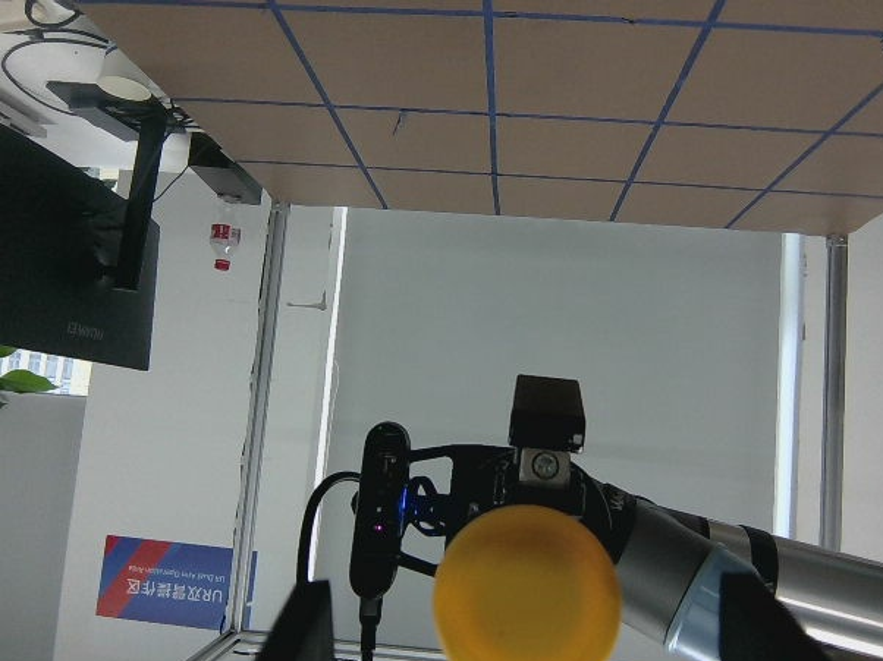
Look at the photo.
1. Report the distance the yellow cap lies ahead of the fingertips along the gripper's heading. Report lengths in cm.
About 6.9 cm.
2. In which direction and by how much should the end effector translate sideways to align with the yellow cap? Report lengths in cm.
Right by 0.6 cm.
